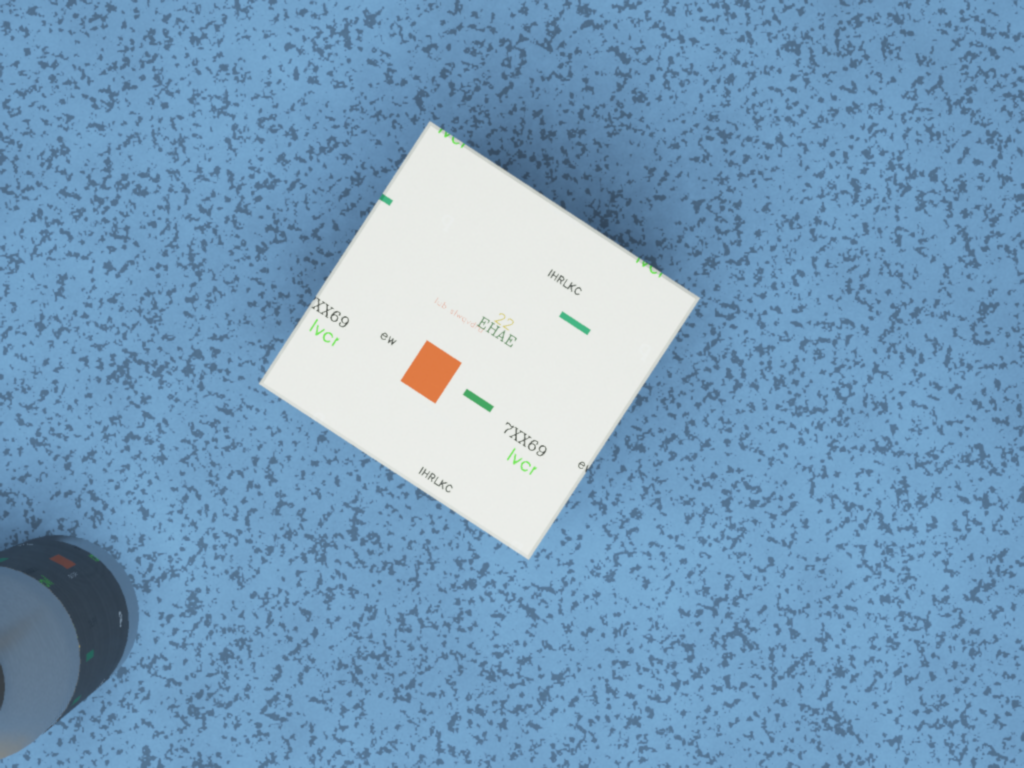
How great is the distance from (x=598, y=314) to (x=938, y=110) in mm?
172

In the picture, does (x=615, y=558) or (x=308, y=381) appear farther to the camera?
(x=615, y=558)

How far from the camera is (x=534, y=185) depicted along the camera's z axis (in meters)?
0.550

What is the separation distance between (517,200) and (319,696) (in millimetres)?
190

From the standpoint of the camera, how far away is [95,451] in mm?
551

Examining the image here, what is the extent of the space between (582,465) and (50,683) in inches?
5.54

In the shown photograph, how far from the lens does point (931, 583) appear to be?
1.812 feet

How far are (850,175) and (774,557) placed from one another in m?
0.113

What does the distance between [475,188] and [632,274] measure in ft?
0.132

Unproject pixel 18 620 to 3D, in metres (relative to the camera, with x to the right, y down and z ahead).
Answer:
(-0.118, 0.056, 0.453)

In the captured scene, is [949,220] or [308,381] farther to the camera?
[949,220]

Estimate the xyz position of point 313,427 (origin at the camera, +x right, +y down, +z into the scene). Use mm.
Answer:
(-58, 13, 551)

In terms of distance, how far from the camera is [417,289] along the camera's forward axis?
428 millimetres

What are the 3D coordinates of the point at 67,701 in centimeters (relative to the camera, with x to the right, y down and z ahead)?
(-11.0, 7.9, 47.3)

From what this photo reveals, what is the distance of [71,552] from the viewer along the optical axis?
0.525 metres

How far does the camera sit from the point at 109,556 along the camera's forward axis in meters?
0.549

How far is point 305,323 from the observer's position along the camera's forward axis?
16.87 inches

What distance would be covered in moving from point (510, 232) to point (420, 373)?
38mm

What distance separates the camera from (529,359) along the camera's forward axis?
1.406 feet

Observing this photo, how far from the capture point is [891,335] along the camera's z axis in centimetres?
55.1
